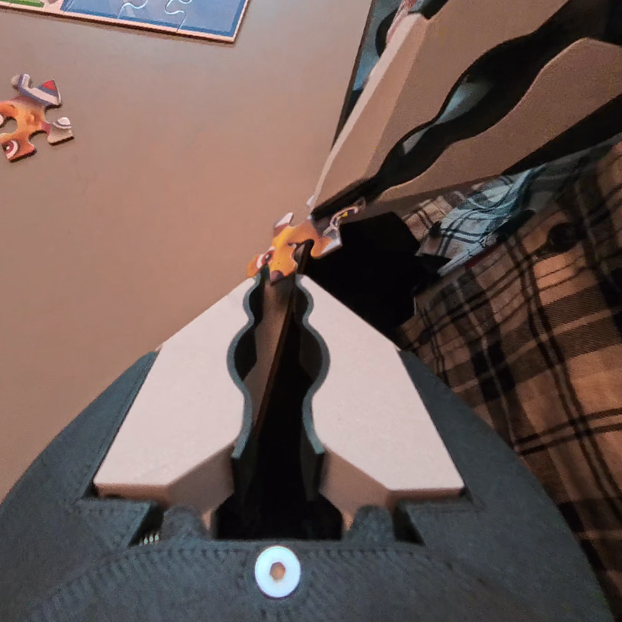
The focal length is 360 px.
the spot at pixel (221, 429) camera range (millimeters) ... 72
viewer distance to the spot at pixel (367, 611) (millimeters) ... 45
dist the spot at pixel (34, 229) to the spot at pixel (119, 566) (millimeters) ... 168
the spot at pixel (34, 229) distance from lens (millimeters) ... 158
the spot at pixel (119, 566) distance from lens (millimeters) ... 47
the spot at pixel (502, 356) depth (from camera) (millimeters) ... 229
